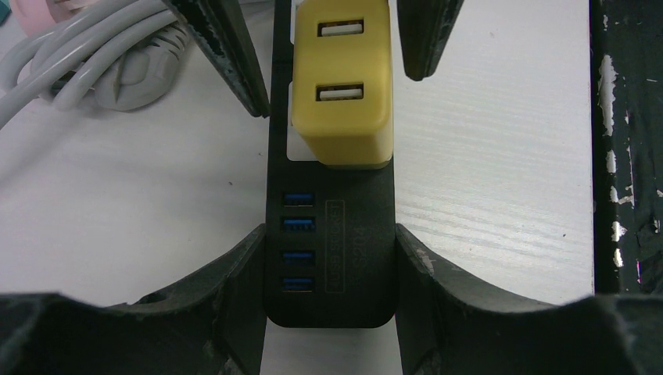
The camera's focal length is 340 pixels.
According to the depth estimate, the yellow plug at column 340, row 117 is 0.085 meters from the camera.
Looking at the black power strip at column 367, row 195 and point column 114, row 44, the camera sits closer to the black power strip at column 367, row 195.
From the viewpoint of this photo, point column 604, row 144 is 0.165 meters away.
